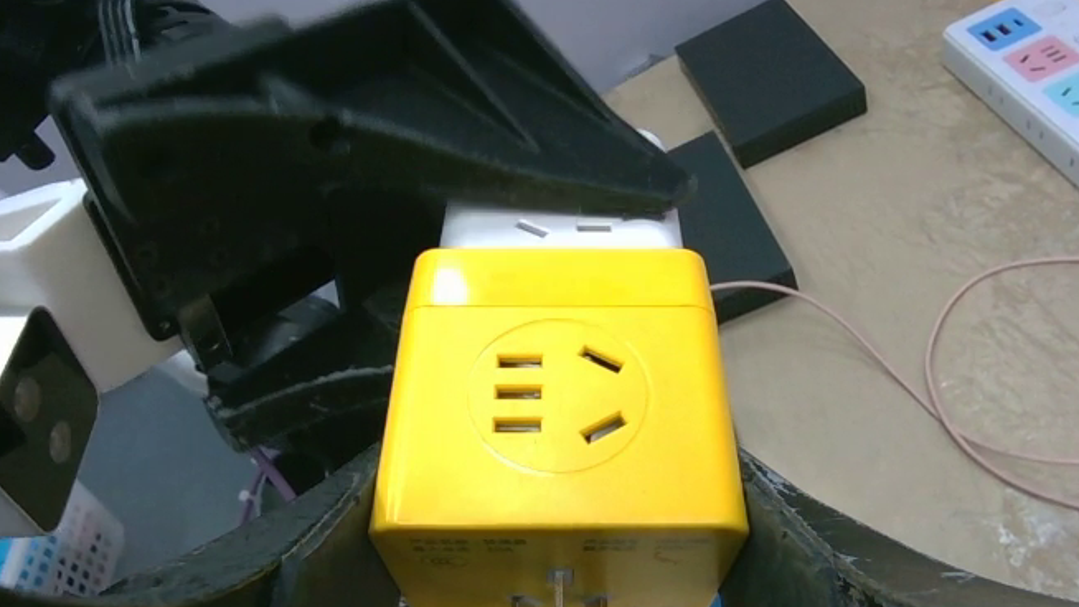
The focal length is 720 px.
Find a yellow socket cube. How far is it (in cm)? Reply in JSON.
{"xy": [560, 406], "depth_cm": 11.9}
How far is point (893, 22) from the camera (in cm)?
57.7
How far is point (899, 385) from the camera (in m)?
0.405
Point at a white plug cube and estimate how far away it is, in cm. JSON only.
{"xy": [560, 230], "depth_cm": 15.7}
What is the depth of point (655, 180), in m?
0.159
